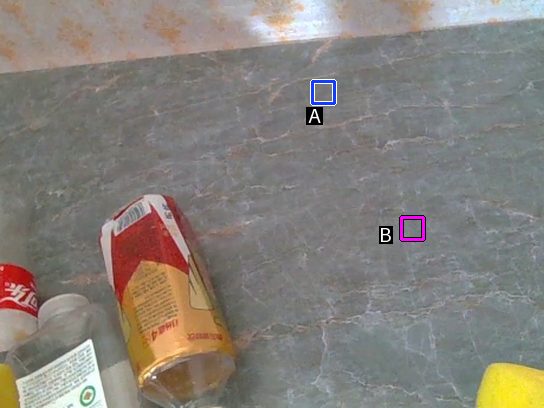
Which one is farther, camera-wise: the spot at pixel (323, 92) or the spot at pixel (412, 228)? spot at pixel (323, 92)
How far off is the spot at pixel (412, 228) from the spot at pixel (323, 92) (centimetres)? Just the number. 17.8
